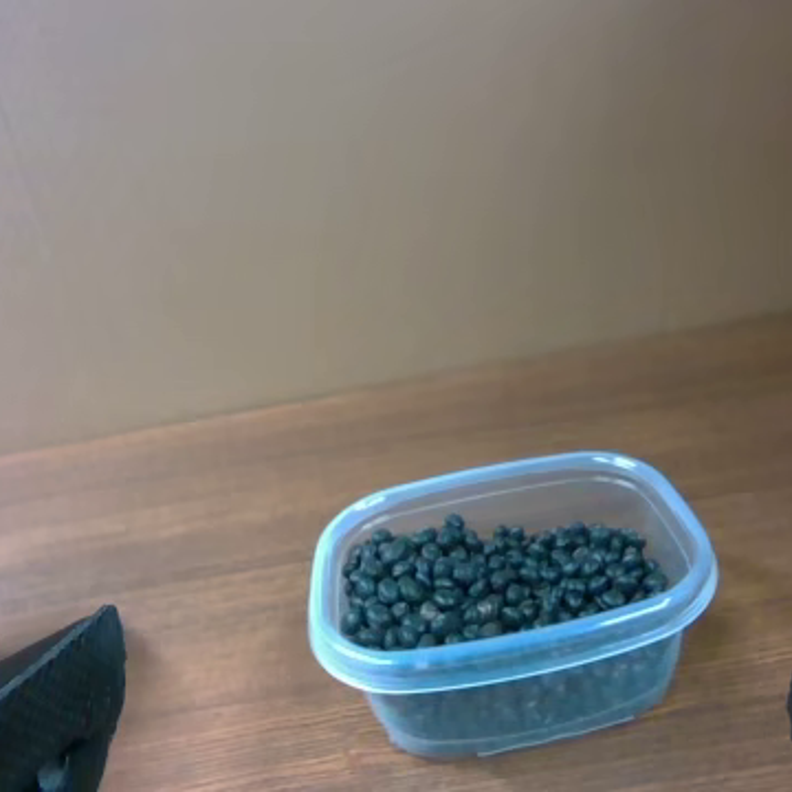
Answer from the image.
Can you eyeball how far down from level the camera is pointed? 25 degrees
